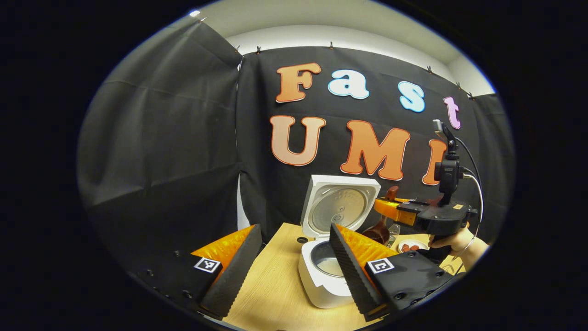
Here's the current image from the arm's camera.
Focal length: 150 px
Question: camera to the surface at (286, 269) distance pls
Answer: Approximately 422 mm.

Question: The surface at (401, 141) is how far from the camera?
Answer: Approximately 620 mm.

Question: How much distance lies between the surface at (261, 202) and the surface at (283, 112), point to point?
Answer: Approximately 678 mm.

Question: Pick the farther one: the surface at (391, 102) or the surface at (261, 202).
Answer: The surface at (261, 202).

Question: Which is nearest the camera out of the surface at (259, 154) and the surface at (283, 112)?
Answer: The surface at (283, 112).

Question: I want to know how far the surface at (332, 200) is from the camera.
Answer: Approximately 396 mm.

